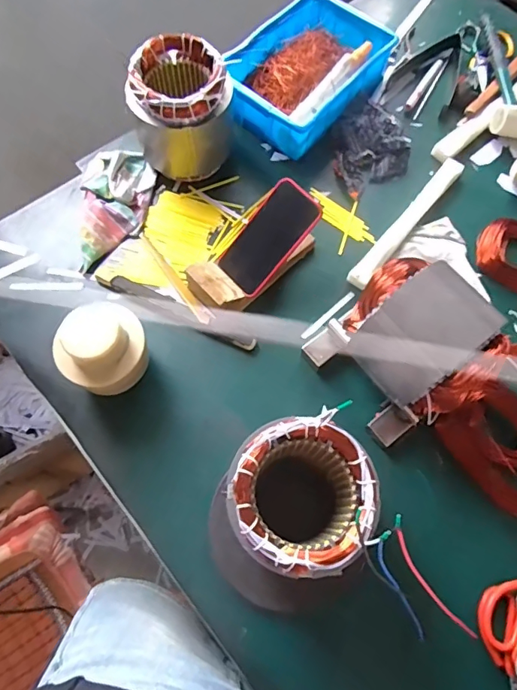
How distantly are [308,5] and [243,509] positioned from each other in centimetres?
90.1

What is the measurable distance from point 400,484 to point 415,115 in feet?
2.15

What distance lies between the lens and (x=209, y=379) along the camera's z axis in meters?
0.66

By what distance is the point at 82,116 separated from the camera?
60.70 inches

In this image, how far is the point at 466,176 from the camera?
805mm

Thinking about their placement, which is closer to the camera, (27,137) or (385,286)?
(385,286)

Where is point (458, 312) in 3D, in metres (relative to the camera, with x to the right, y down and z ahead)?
(0.217, -0.035, 0.504)

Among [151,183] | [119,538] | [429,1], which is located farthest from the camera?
[119,538]

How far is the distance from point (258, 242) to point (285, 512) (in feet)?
1.31

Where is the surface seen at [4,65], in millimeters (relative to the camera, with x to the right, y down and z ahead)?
(-699, -771, 1279)

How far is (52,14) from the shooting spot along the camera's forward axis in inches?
49.18

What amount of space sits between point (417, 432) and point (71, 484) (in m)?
0.99

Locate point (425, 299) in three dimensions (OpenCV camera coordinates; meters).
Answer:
(0.185, -0.050, 0.514)

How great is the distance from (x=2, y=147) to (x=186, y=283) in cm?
115.6

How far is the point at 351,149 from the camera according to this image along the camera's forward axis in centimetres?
80.3

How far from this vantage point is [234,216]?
2.526ft

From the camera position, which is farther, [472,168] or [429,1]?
[429,1]

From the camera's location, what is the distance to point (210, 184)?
0.80m

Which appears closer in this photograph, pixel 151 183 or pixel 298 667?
pixel 298 667

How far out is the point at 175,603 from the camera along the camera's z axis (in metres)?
0.65

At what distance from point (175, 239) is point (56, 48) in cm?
100.3

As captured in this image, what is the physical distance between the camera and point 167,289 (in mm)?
714

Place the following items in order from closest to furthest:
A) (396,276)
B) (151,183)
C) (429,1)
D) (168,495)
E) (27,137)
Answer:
(396,276), (168,495), (151,183), (429,1), (27,137)
